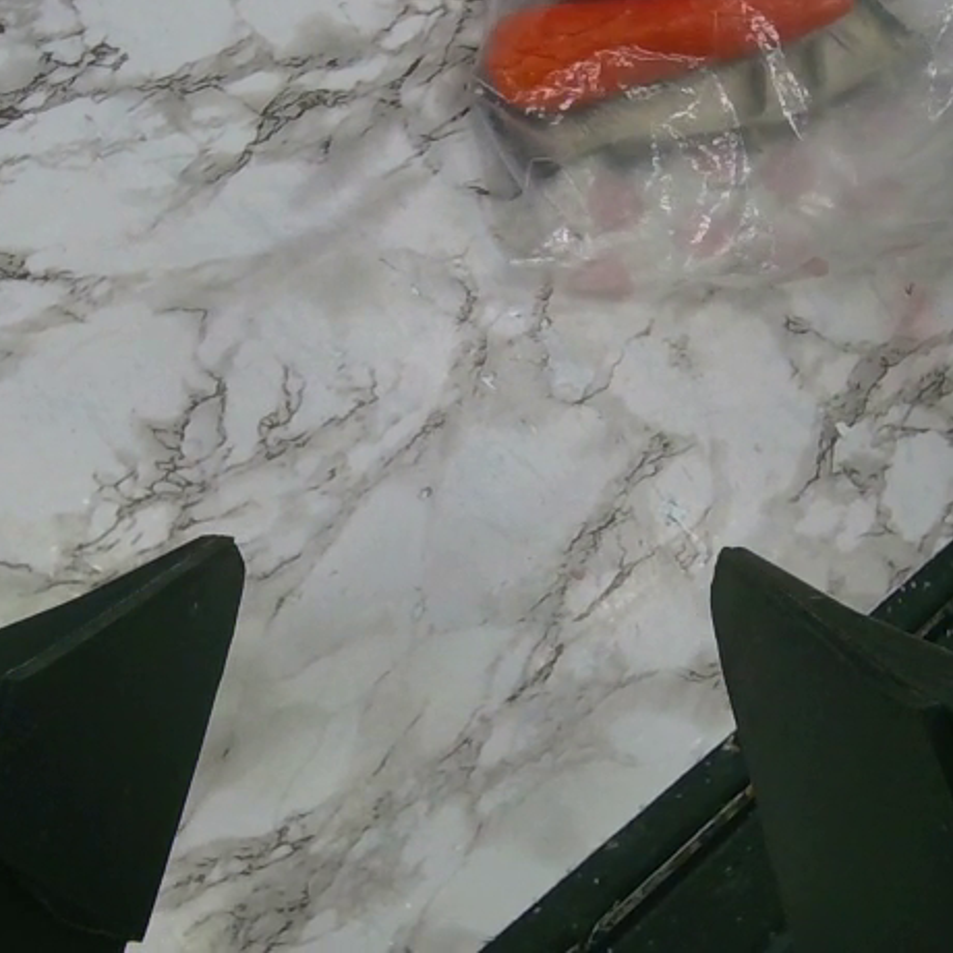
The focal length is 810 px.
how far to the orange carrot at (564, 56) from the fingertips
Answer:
24.0 centimeters in a straight line.
